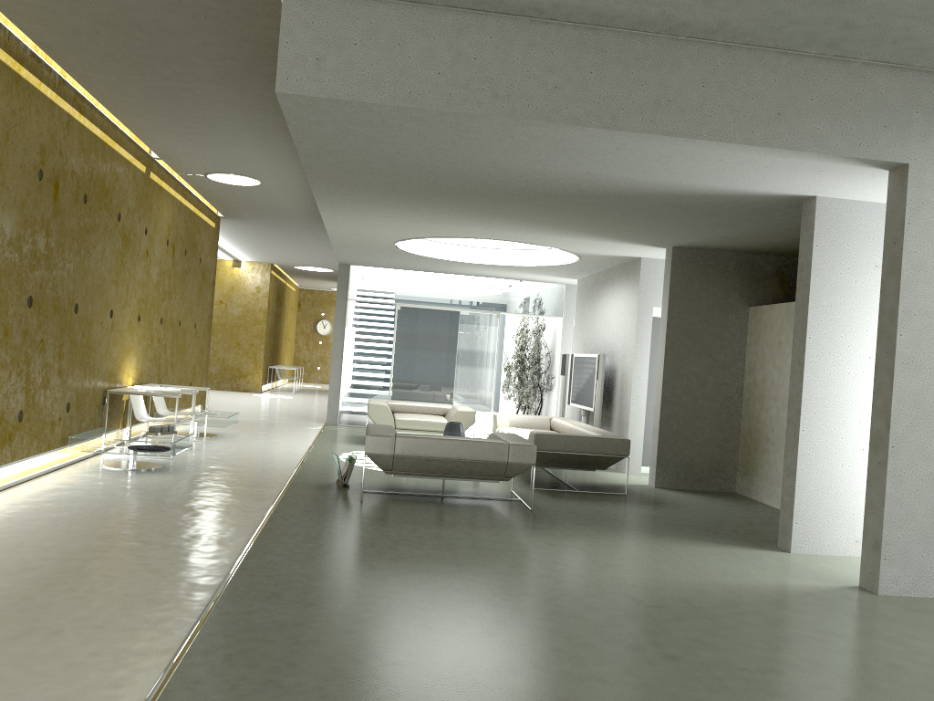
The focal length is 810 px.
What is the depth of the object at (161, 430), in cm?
794.6
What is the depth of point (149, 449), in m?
7.576
